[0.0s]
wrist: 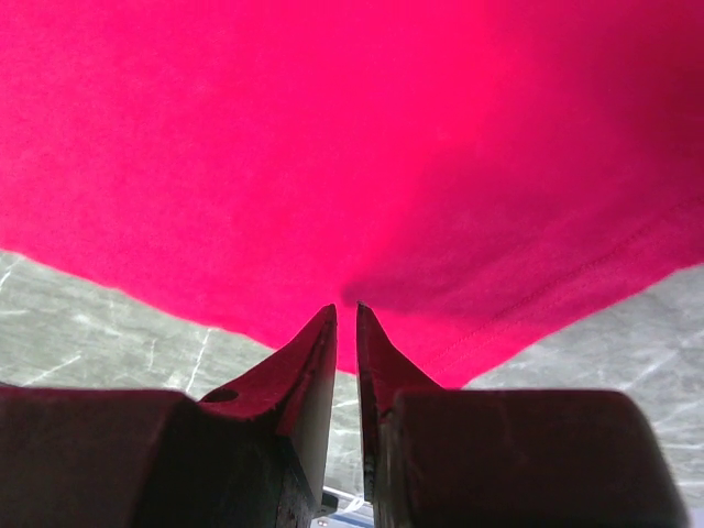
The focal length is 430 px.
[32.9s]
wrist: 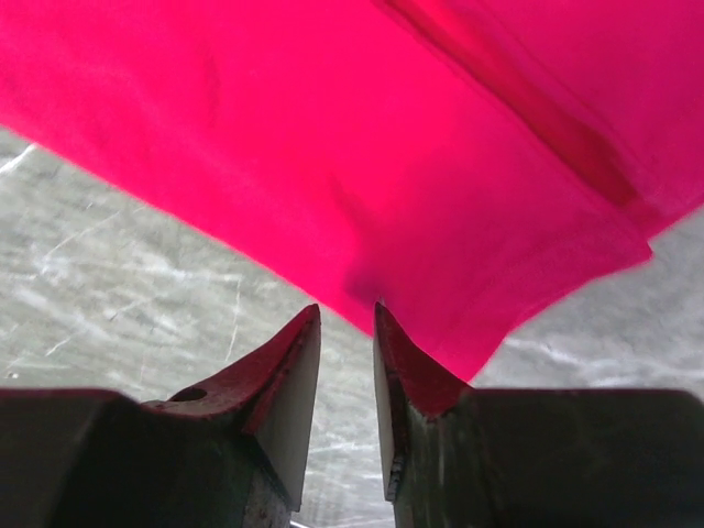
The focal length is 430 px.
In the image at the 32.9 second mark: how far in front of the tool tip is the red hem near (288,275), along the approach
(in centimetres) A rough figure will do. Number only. 3
